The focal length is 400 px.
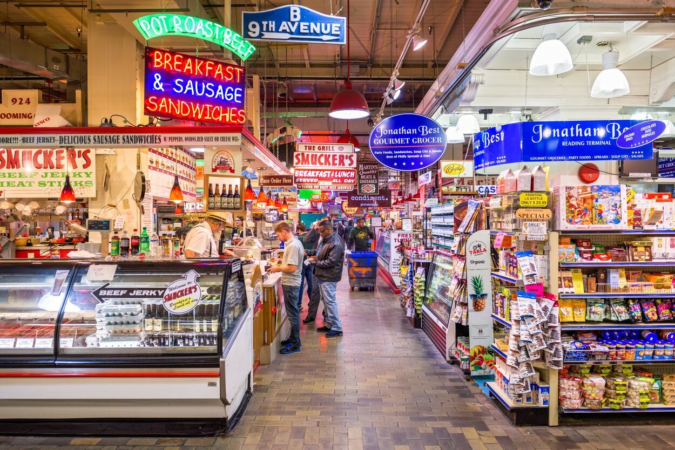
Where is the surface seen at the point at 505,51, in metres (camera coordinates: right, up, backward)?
(2.83, 2.93, -6.71)

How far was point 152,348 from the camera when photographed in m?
3.64

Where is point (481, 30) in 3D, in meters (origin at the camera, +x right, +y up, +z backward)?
(2.15, 2.89, -5.91)

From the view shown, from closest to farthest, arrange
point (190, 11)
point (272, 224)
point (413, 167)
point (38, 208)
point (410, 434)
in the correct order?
point (410, 434) → point (413, 167) → point (190, 11) → point (38, 208) → point (272, 224)

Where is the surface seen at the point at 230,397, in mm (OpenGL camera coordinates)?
(-987, -1593, -3658)

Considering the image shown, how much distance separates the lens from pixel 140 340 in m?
3.71

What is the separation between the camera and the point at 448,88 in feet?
24.8

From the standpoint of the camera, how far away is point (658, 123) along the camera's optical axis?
17.9 ft

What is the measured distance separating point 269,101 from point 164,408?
12580 millimetres

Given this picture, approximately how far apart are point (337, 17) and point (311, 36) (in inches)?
12.9

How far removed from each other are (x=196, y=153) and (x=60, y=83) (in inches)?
201

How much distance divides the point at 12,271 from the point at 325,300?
4.44 m

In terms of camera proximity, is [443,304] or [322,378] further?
[443,304]

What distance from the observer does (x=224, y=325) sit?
12.2 feet

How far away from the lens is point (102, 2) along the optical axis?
20.9 feet

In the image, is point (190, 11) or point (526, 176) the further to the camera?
point (190, 11)

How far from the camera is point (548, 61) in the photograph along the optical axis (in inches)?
189

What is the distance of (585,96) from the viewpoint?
803cm

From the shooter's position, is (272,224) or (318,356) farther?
(272,224)

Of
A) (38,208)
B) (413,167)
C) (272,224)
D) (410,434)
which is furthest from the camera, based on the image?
(272,224)

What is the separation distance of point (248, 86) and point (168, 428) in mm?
8162

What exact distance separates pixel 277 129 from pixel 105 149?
16.4 feet

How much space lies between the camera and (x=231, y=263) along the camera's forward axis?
393 cm
